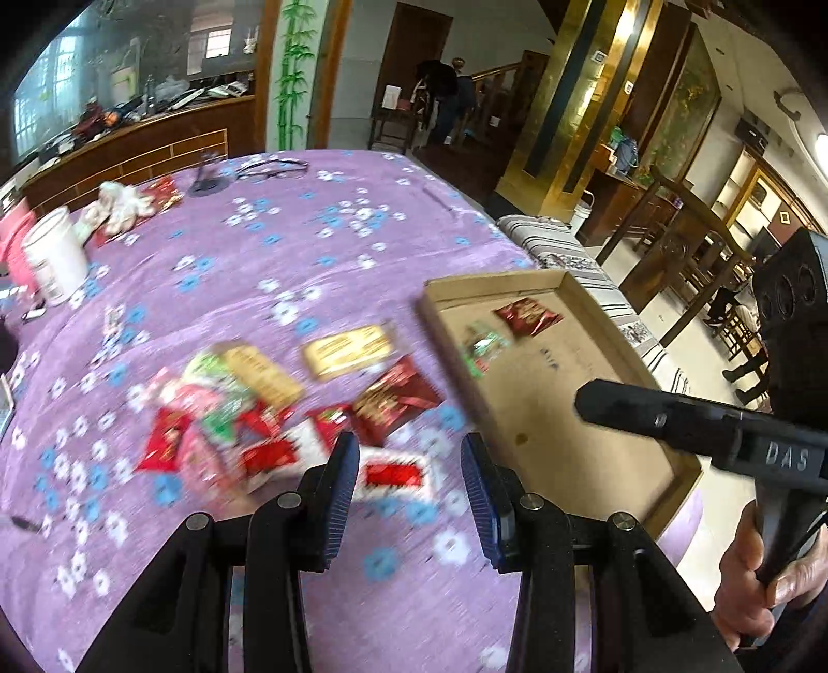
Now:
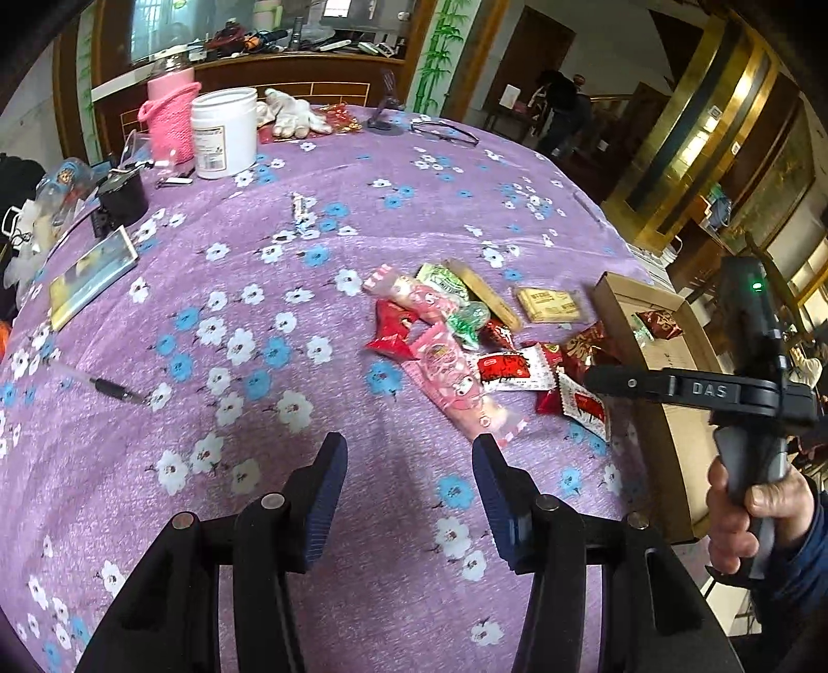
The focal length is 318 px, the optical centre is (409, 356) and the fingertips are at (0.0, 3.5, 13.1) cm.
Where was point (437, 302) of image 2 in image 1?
[196, 402]
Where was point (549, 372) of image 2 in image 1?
[323, 450]
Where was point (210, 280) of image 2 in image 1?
[56, 418]
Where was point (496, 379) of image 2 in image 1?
[257, 474]
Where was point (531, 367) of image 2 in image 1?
[300, 449]
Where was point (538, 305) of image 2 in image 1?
[326, 359]
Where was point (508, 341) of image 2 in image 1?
[272, 424]
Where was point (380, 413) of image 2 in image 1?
[164, 524]
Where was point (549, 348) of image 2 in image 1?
[324, 418]
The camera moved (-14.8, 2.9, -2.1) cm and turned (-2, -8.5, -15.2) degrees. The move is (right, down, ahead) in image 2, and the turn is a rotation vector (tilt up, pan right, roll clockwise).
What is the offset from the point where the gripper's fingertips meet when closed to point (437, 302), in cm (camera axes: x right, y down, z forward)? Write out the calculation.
Same point in image 1: (196, 402)
Lens distortion: too large to triangulate
Depth by eye ≈ 23.5 cm
Right of the camera = (x - centre x) * depth / focal length = (437 - 409) * 23.5 / 318 = 2.1 cm
Down from the camera = (y - centre y) * depth / focal length = (302 - 356) * 23.5 / 318 = -4.0 cm
From the fingertips = (right, down, depth) - fingertips = (2.1, -4.0, 23.5) - (0.0, 3.5, 13.1) = (2.1, -7.5, 10.4) cm
Between the fingers? no
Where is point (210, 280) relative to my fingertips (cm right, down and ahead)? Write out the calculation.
Same point in image 1: (56, 418)
Lens distortion: too large to triangulate
Depth by eye ≈ 21.8 cm
Right of the camera ≈ -16.2 cm
Down from the camera ≈ -6.2 cm
From the fingertips = (right, down, depth) - fingertips = (-16.2, -6.2, 21.8) - (0.0, 3.5, 13.1) = (-16.2, -9.7, 8.7) cm
Between the fingers? no
